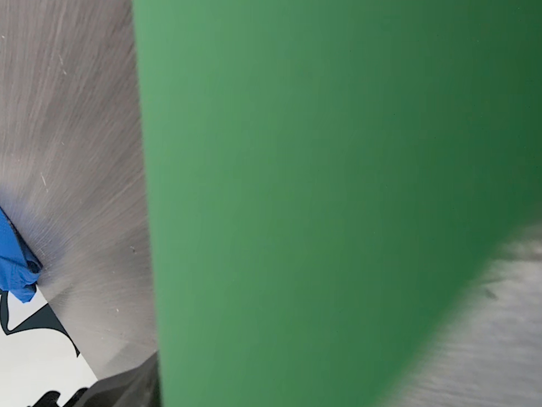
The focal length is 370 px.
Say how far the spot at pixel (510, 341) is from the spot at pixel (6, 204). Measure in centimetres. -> around 48.5 centimetres
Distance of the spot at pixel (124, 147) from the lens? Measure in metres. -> around 0.154 metres
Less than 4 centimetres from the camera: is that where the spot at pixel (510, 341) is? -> no
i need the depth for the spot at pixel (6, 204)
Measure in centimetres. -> around 40.2 centimetres
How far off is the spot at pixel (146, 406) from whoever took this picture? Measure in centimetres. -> around 7.9 centimetres
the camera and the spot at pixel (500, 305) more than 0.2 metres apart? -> no
